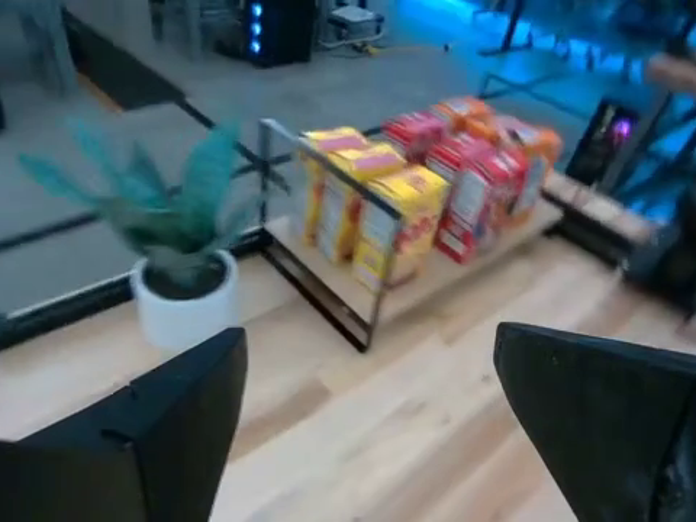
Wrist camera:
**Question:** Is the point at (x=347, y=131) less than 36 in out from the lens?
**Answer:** yes

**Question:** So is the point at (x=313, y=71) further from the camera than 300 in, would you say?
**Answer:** no

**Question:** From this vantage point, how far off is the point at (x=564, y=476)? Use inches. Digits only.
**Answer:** 3.3

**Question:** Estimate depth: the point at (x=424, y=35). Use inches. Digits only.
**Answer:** 147.0

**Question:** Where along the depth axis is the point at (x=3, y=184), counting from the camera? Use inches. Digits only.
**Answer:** 73.2

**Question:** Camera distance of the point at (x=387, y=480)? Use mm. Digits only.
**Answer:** 400

